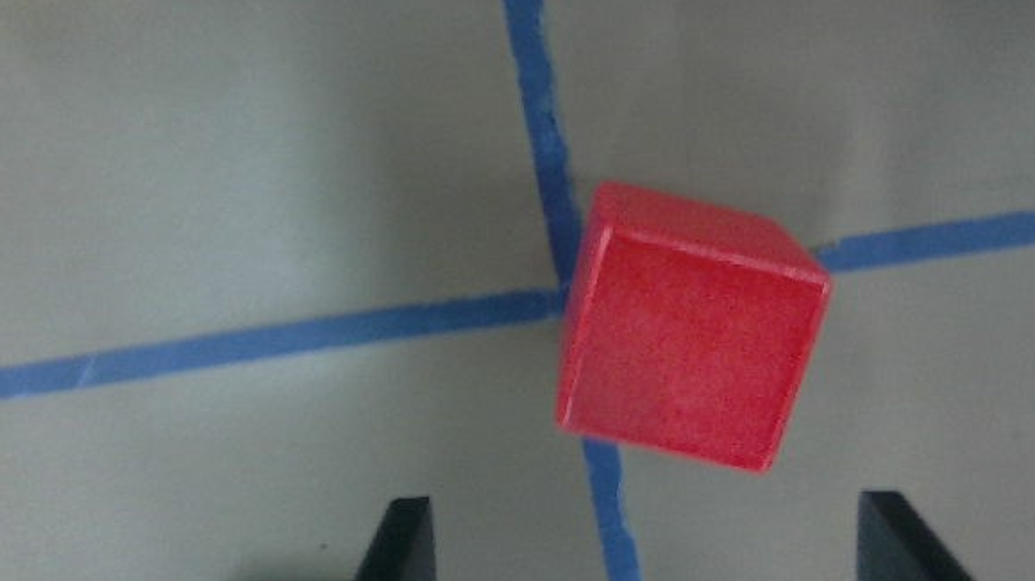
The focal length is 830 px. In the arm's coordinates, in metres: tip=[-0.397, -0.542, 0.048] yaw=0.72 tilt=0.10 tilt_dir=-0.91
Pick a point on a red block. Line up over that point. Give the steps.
Red block: at (698, 304)
Spot straight below the gripper: (624, 383)
Error right in the picture ~ 0.014 m
Error up in the picture ~ 0.038 m
Picture right, in the arm's axes = (cos(yaw), sin(yaw)) = (cos(0.72), sin(0.72)) = (0.752, 0.659)
Picture up, in the arm's axes = (-sin(yaw), cos(yaw)) = (-0.659, 0.752)
Move = error right * picture right + error up * picture up = 0.014 * (0.752, 0.659) + 0.038 * (-0.659, 0.752) = (-0.015, 0.038) m
Target = tip + move = (-0.397, -0.542) + (-0.015, 0.038) = (-0.412, -0.504) m
Distance to move = sqrt((-0.015)**2 + 0.038**2) = 0.041 m
Already lined up (within 0.02 m)? 0.041 >= 0.02, so no
